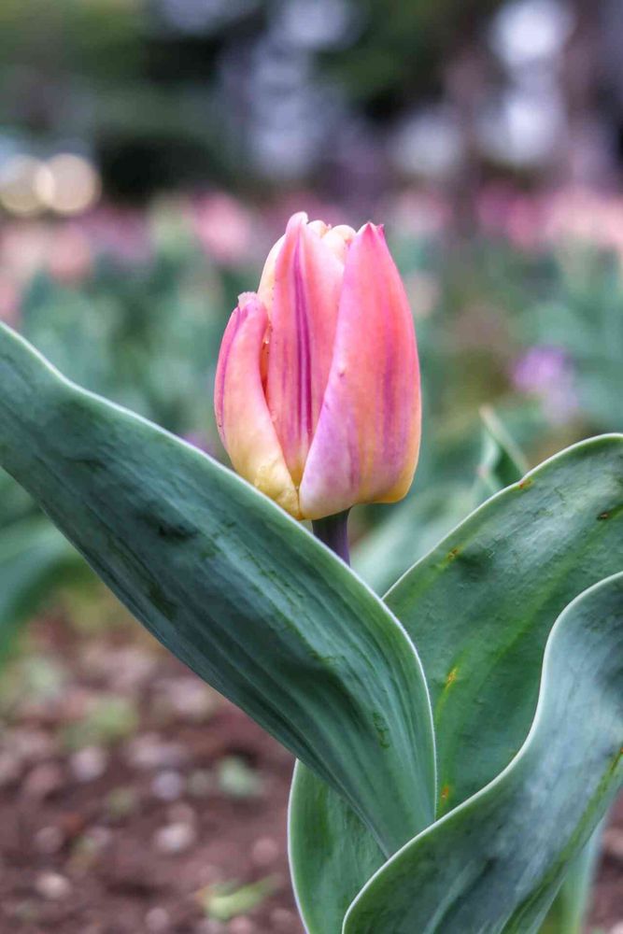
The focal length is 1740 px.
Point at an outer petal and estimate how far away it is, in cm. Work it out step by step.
Pixel: (366, 389)
Opposite edges: (352, 504), (380, 230)
Size in pixels = √((380 − 352)² + (504 − 230)²) = 275 px
Physical size ≈ 5.3 cm
Distance = focal length × physical size / size in pixels = 1740 × 5.3 / 275 = 33.5 cm
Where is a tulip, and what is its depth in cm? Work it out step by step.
Pixel: (321, 375)
Opposite edges: (318, 518), (324, 224)
Size in pixels = √((324 − 318)² + (518 − 224)²) = 294 px
Physical size ≈ 5.7 cm
Distance = focal length × physical size / size in pixels = 1740 × 5.7 / 294 = 33.7 cm
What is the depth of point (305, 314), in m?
0.34
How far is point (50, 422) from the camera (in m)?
0.32
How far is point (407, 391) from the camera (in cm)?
34.0
